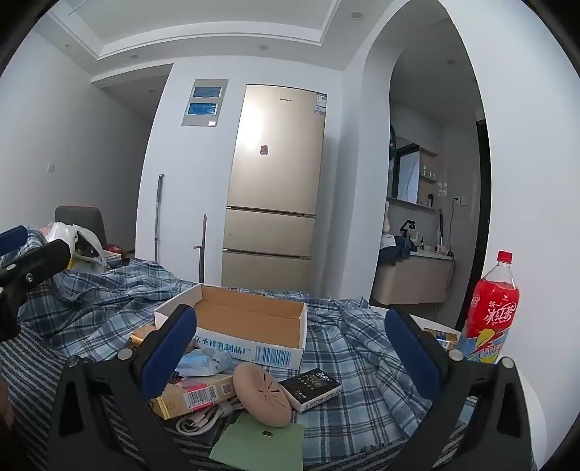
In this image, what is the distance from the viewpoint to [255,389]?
0.172 meters

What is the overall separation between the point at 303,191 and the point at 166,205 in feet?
3.865

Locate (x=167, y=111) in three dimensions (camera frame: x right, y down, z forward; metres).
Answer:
(-1.100, -1.181, 1.532)

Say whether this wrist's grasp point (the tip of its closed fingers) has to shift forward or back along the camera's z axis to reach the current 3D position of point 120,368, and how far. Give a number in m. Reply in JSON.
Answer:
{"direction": "back", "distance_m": 0.079}

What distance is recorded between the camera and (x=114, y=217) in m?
2.600

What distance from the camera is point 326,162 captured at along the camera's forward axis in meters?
1.763

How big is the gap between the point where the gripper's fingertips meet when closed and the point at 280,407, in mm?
139

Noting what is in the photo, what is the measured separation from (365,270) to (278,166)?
2.887 feet

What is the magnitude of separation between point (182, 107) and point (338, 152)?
144.4cm

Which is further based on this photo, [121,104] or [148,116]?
[148,116]

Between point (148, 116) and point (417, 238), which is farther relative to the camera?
point (148, 116)

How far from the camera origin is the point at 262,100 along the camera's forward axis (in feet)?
3.813

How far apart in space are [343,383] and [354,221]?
124.0cm

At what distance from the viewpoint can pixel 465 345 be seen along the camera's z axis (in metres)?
0.253

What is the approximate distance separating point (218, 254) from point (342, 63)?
2.074 meters

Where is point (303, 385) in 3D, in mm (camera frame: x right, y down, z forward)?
(17, 171, 225)

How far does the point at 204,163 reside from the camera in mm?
1644

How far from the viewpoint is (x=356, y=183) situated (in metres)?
1.371

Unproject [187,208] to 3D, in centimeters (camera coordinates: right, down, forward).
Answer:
(-83.0, -27.6, 167.4)

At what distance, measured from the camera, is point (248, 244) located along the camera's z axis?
126.7 cm

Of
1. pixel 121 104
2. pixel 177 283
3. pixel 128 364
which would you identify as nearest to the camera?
pixel 128 364

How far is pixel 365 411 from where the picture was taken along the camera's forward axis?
197mm

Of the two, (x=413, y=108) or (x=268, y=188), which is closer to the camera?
(x=268, y=188)

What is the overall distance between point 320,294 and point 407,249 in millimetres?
827

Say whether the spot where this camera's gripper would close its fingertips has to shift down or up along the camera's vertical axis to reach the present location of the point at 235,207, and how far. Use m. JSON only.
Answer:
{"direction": "up", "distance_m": 0.235}

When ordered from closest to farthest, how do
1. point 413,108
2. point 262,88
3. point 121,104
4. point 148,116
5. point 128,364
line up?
point 128,364, point 262,88, point 413,108, point 121,104, point 148,116

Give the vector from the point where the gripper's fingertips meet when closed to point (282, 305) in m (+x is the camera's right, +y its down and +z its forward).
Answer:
(-0.016, 0.098, 0.325)
